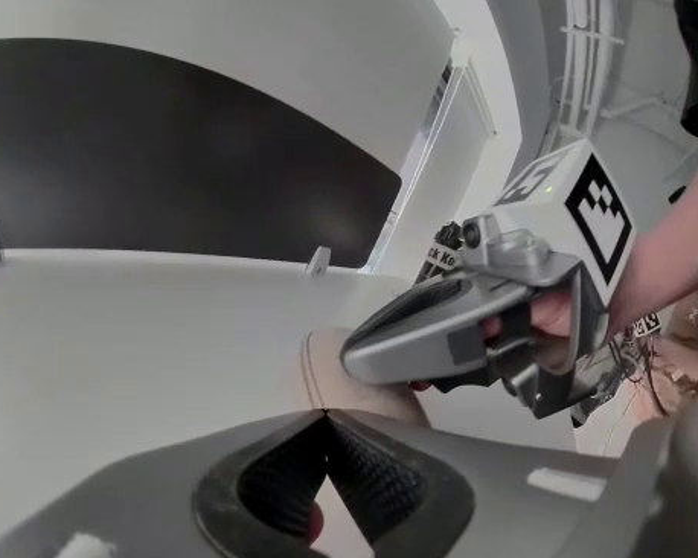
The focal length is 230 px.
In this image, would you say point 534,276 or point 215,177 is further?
point 215,177

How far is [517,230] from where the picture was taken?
5.16 inches

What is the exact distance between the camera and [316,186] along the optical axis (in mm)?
372

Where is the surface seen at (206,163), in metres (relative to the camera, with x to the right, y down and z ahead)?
(-0.173, -0.148, 0.243)

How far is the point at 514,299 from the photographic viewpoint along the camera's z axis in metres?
0.11

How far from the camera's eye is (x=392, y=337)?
118 millimetres

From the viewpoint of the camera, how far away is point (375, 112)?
0.59 meters

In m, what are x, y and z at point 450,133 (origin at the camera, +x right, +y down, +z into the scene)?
(0.473, -0.678, 0.952)

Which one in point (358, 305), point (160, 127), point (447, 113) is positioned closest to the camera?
point (160, 127)

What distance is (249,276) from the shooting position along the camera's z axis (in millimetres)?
331

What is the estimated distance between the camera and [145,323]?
16.3 cm

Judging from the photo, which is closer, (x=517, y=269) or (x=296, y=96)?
(x=517, y=269)

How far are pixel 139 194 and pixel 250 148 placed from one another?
151 millimetres

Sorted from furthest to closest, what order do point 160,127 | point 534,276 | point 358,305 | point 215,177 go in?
point 358,305, point 215,177, point 160,127, point 534,276

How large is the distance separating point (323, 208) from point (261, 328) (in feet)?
0.83

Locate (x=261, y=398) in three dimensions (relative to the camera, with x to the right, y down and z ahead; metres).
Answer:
(-0.068, 0.093, 0.157)

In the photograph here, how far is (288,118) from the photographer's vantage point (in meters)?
0.28

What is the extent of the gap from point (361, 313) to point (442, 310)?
26.3cm

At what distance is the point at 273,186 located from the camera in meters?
0.32

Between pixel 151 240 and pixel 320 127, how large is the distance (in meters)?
0.29

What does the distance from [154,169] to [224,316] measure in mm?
193

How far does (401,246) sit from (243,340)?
978 millimetres

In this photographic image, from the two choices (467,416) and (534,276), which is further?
(467,416)
